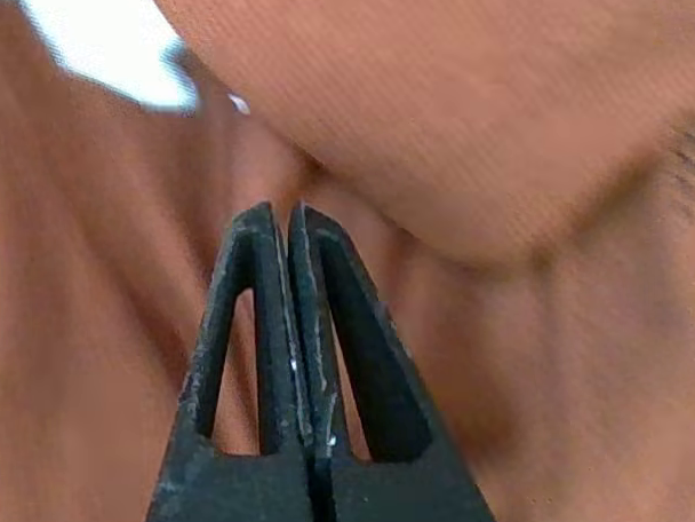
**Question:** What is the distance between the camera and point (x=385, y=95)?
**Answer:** ~13.4 cm

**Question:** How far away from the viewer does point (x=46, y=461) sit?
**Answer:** ~13.6 cm

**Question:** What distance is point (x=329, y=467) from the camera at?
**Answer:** ~8.3 cm

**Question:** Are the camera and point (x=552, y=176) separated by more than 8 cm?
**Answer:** yes

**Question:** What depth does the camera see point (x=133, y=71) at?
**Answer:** ~13.9 cm

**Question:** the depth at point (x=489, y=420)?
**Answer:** ~14.1 cm

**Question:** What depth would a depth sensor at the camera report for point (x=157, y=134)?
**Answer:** ~14.0 cm

